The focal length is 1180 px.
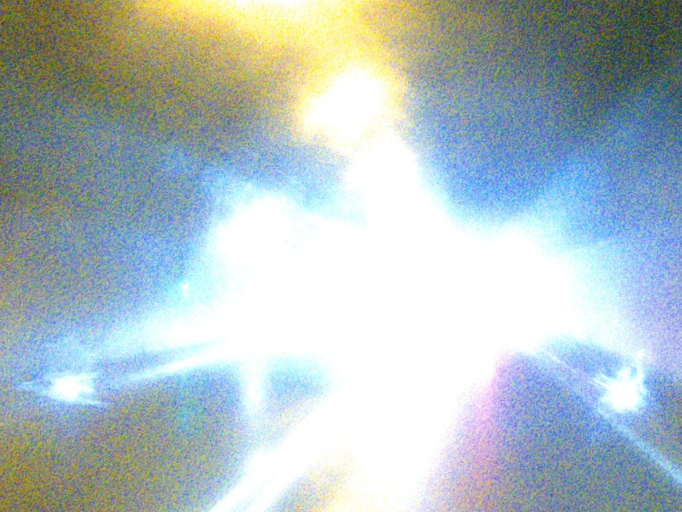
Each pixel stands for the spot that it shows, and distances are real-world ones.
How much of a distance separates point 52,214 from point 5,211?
1895mm

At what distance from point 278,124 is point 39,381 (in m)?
8.71

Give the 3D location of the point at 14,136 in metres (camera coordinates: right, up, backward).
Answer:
(-4.89, 1.71, -18.64)

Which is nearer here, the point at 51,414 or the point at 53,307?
the point at 51,414

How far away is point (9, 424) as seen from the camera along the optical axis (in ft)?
46.4

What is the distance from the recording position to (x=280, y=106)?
25.7 meters

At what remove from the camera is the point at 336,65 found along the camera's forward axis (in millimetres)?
18176

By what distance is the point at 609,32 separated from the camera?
16.4 meters

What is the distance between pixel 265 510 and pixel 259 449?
2.12 m

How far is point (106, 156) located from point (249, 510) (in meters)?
14.5

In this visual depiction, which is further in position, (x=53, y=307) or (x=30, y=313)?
(x=53, y=307)

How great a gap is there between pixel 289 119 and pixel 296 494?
54.2 ft

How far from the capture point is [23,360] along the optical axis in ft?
61.6

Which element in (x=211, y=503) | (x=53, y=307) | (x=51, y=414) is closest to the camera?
(x=211, y=503)

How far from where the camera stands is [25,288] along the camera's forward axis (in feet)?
63.5

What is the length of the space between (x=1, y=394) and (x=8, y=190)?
3180mm

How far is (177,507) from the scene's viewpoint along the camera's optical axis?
798cm

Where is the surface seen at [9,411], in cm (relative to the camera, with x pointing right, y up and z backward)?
(-384, -173, -1431)

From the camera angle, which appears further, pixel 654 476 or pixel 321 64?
pixel 321 64

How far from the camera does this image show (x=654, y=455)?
11.2 meters

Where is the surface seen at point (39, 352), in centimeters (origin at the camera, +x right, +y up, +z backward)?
(-480, -148, -1969)

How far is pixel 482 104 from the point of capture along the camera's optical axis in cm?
2512

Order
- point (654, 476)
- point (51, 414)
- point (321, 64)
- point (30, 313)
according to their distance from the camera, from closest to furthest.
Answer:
1. point (654, 476)
2. point (51, 414)
3. point (321, 64)
4. point (30, 313)
